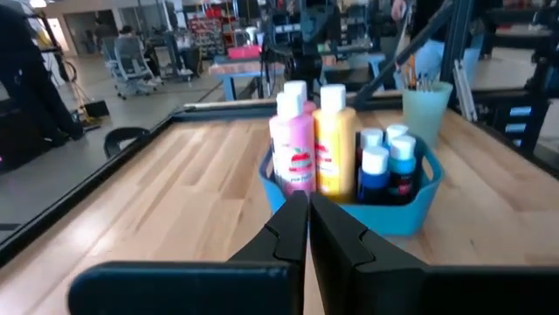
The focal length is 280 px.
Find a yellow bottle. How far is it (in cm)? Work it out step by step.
Pixel: (334, 116)
Edge pixels: (315, 143), (355, 143)
Apparent size = 355 - 315 = 40 px
Physical size ≈ 4.7 cm
Distance = focal length · physical size / apparent size = 280 · 4.7 / 40 = 32.9 cm
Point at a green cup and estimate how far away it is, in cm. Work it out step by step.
Pixel: (424, 103)
Edge pixels: (403, 104), (443, 116)
Apparent size = √((443 - 403)² + (116 - 104)²) = 42 px
Physical size ≈ 7.2 cm
Distance = focal length · physical size / apparent size = 280 · 7.2 / 42 = 48.0 cm
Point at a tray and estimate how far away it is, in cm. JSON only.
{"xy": [393, 220], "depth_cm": 29.7}
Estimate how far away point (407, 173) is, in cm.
32.7
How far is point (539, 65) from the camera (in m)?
0.659
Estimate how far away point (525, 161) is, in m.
0.391
